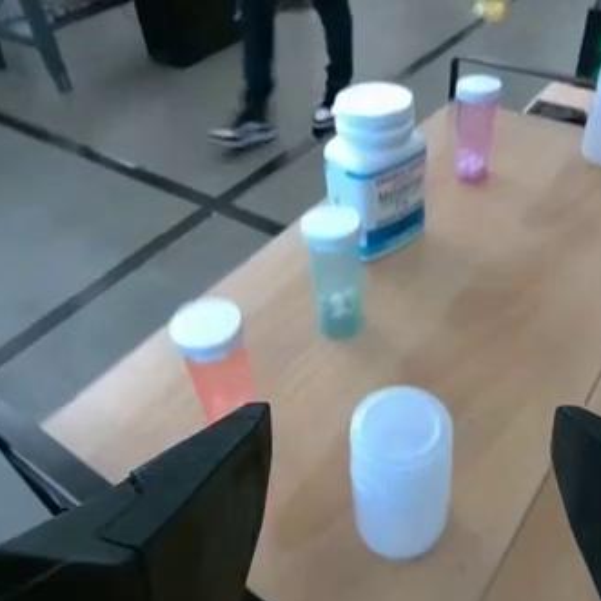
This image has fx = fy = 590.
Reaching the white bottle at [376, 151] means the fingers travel 0.8 centimeters to the left, 4.0 centimeters up and 20.8 centimeters forward.
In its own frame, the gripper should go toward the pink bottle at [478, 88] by 5.3 centimeters to the right and 7.3 centimeters up.
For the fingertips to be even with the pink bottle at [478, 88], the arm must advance 28.2 centimeters.
